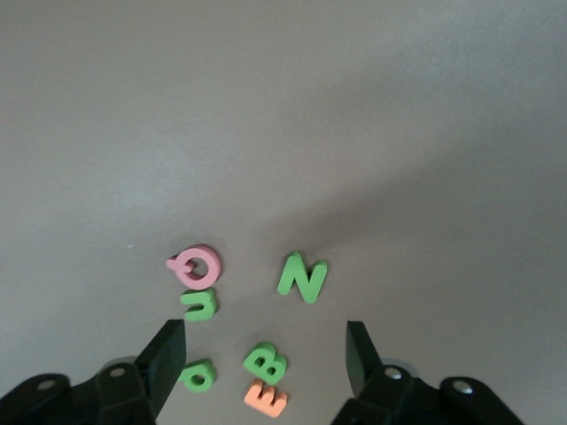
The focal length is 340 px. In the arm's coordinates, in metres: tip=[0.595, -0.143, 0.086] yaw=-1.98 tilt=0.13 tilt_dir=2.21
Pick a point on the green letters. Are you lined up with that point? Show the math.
Green letters: at (301, 278)
Going straight down, the gripper lands at: (279, 277)
Gap right in the image ~ 0.017 m
Gap up in the image ~ 0.000 m
Image right, in the arm's axes = (cos(yaw), sin(yaw)) = (cos(-1.98), sin(-1.98)) = (-0.398, -0.917)
Image up, in the arm's axes = (-sin(yaw), cos(yaw)) = (0.917, -0.398)
Move = gap right * image right + gap up * image up = 0.017 * (-0.398, -0.917) + 0.000 * (0.917, -0.398) = (-0.007, -0.016) m
New position = tip + move = (0.595, -0.143) + (-0.007, -0.016) = (0.588, -0.159) m
Distance to move = sqrt((-0.007)**2 + (-0.016)**2) = 0.017 m
Lined up (within 0.02 m)? 0.017 < 0.02, so yes
